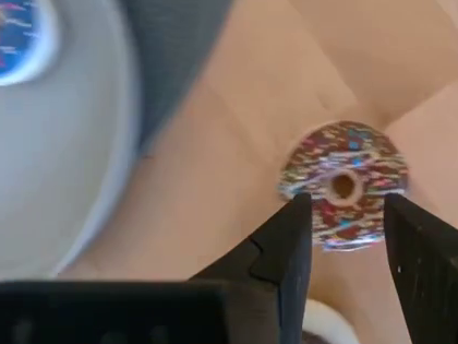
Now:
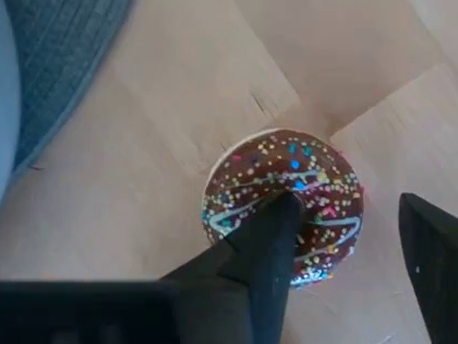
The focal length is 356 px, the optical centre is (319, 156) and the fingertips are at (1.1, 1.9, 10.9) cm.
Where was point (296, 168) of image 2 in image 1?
[354, 148]
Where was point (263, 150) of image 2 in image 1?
[327, 134]
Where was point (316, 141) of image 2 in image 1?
[370, 128]
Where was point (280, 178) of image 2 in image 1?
[341, 157]
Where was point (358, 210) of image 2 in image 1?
[405, 183]
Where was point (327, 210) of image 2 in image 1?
[379, 182]
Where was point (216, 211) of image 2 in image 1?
[290, 182]
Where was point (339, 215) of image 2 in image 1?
[390, 186]
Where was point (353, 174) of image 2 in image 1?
[400, 154]
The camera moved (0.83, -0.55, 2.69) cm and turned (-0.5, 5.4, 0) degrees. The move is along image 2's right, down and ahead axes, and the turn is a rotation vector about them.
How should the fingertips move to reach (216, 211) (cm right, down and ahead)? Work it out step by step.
In image 1: (290, 182)
Lens distortion: small
With the camera's turn undone = (290, 182) rotated by (0.5, -5.4, 0) degrees = (256, 179)
Disparity in x = 256 − 216 = 40 px
Pixels from centre = 256 − 319 = -63 px
Depth = (focal length × move right − pixels from centre × move ahead) ÷ disparity = (356 × 0.83 − (-63) × 2.69) ÷ 40 = (295.48 − (-169.47)) ÷ 40 = 464.95 ÷ 40 = 11.6 cm
Right of the camera = (x − centre x) × depth ÷ focal length = (216 − 319) × 11.6 ÷ 356 = -3.4 cm
Down from the camera = (y − centre y) × depth ÷ focal length = (211 − 156) × 11.6 ÷ 356 = 1.8 cm
From the fingertips = (right, down, depth) − fingertips = (-3.4, 1.8, 11.6) − (1.1, 1.9, 10.9) = (-4.5, -0.1, 0.7) cm
Between the fingers? maybe
